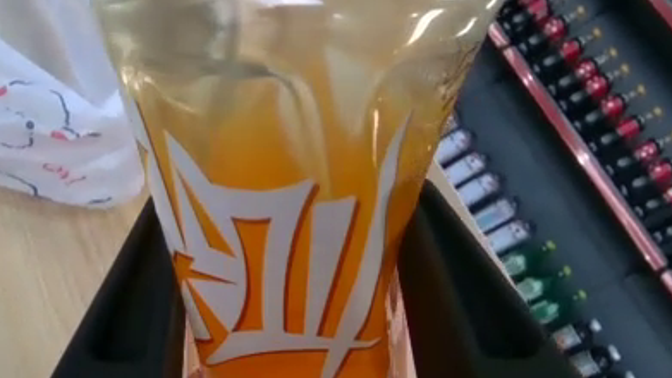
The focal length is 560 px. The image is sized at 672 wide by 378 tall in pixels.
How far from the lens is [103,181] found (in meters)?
0.326

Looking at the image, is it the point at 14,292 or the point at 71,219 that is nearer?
the point at 14,292

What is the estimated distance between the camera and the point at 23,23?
380 millimetres

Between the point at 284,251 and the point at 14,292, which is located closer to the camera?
the point at 284,251

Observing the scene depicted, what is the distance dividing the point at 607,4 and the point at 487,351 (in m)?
2.089

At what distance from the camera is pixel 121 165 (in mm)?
332

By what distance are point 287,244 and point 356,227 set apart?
0.45 inches

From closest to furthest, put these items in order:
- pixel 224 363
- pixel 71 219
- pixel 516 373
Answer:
pixel 516 373 < pixel 224 363 < pixel 71 219

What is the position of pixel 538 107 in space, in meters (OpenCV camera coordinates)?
(0.660, -0.268, 1.998)

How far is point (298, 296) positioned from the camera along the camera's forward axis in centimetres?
9.4

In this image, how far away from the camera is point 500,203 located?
2.032 meters

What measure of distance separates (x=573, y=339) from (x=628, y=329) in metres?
0.157

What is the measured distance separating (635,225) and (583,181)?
21.0cm

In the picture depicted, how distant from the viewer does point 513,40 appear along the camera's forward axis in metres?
1.983

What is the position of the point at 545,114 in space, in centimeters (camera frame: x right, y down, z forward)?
(66.2, -23.8, 194.1)

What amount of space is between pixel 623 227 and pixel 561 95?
0.454 metres

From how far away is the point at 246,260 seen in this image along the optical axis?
0.291ft

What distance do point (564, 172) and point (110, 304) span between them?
6.694 feet

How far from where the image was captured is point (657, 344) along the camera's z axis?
1850 mm

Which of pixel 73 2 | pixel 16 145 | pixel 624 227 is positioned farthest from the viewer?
pixel 624 227

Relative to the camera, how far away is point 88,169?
1.020 feet

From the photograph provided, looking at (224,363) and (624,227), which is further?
(624,227)

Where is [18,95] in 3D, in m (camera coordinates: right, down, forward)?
(-0.160, -0.048, 0.265)
